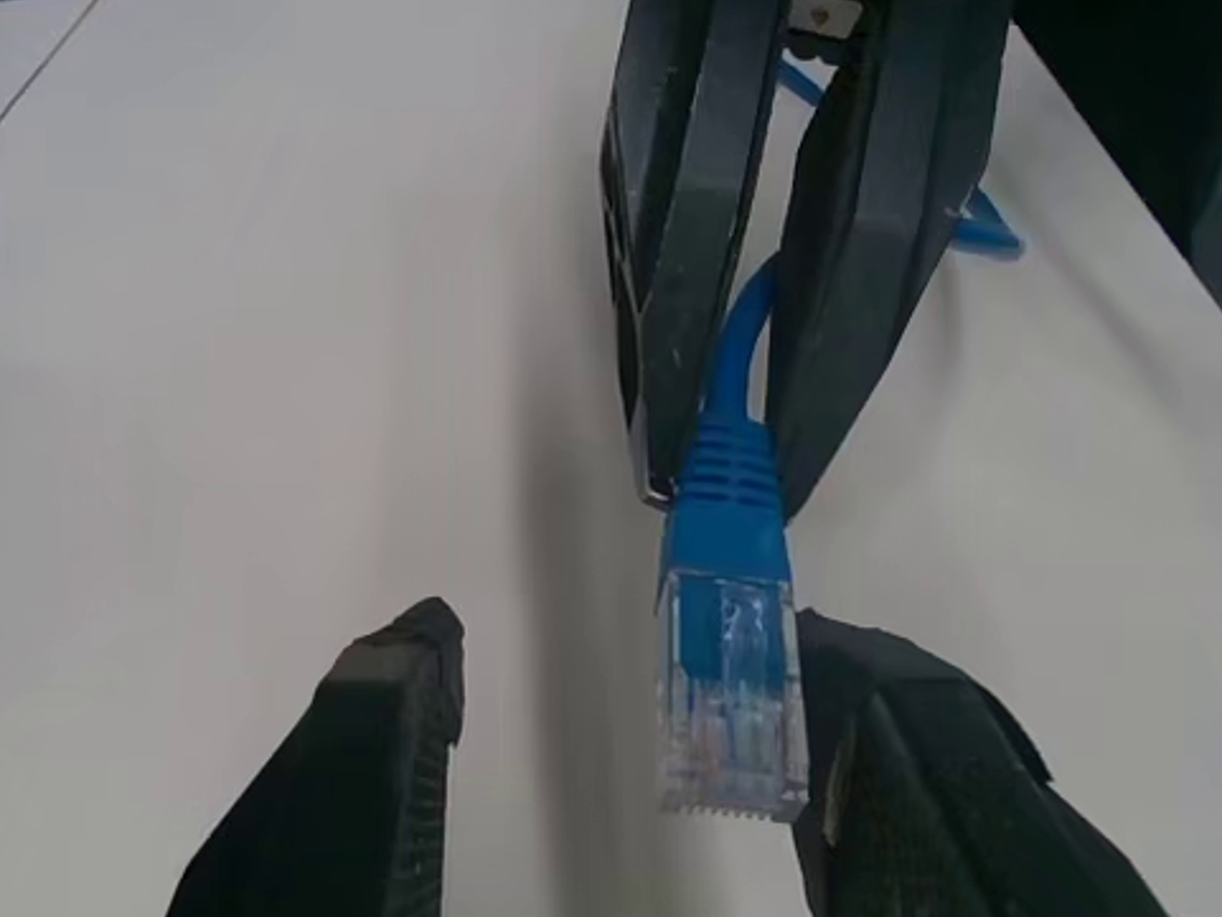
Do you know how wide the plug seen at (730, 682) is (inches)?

0.4 inches

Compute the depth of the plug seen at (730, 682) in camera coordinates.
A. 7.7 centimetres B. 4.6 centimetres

A

